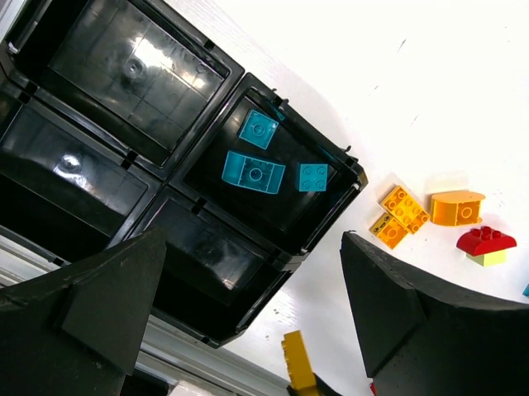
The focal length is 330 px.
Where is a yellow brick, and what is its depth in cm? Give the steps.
Pixel: (401, 205)
Edge pixels: (396, 219), (414, 200)
Size in the image = √((414 − 396)² + (219 − 200)²) = 26 px
True size ≈ 3.1 cm
Depth = focal length × true size ÷ size in the image = 330 × 3.1 ÷ 26 = 39.3 cm
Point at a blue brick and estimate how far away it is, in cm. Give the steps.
Pixel: (311, 175)
Edge pixels: (312, 164), (312, 190)
Size in the image = 190 − 164 = 26 px
True size ≈ 3.0 cm
Depth = focal length × true size ÷ size in the image = 330 × 3.0 ÷ 26 = 38.1 cm
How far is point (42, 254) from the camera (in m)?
0.285
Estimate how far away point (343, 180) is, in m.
0.371
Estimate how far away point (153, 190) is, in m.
0.285
